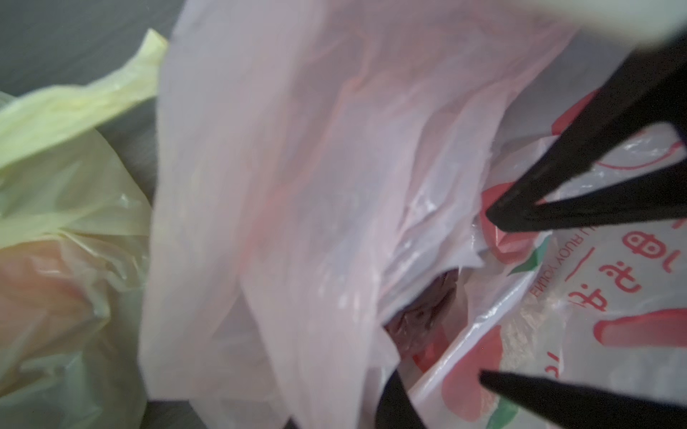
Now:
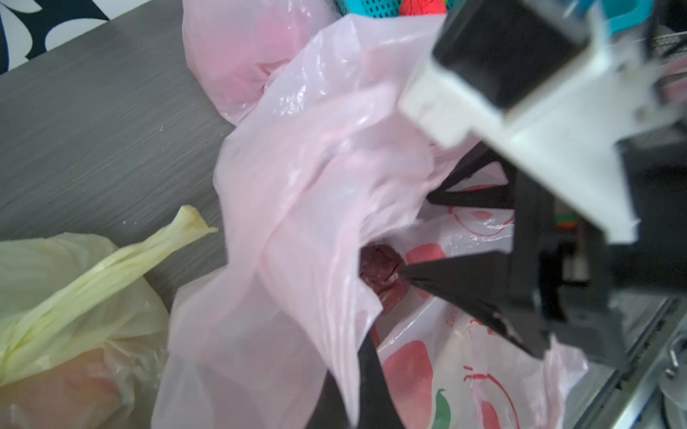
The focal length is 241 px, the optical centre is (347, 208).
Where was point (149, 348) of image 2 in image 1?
[126, 251]
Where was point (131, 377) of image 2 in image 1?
[103, 284]
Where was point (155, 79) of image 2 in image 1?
out of view
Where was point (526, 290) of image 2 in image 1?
moved
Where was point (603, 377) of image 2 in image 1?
out of view
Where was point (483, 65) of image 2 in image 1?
moved
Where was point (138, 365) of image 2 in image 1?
[111, 270]
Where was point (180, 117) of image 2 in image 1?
out of view
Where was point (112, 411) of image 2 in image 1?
[78, 320]
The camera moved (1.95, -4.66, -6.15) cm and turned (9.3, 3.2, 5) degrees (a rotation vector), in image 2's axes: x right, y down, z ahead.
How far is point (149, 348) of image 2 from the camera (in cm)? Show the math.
Match in image 1: (126, 251)
Lens distortion: small, but non-square pixels can throw off triangulation
Depth ≈ 20.0 cm
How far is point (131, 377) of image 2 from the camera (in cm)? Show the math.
Match in image 1: (103, 284)
Lens distortion: small, but non-square pixels can throw off triangulation
Depth ≈ 18.9 cm
